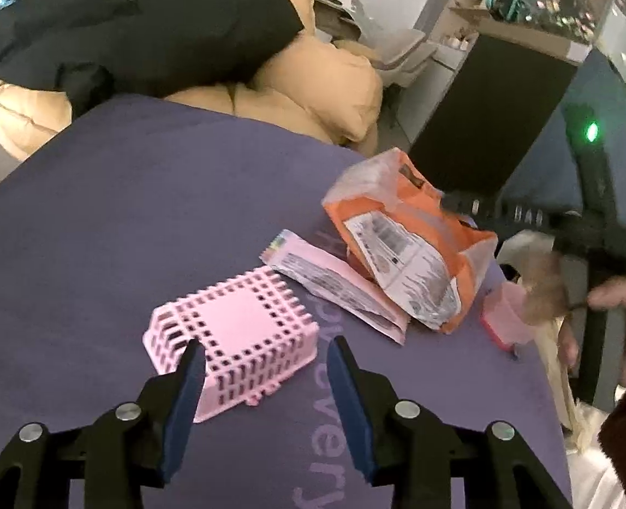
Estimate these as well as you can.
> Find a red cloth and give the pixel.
not in view
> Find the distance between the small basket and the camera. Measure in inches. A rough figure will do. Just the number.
6
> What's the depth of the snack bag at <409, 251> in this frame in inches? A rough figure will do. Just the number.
10
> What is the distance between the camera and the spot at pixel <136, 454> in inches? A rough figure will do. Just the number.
2
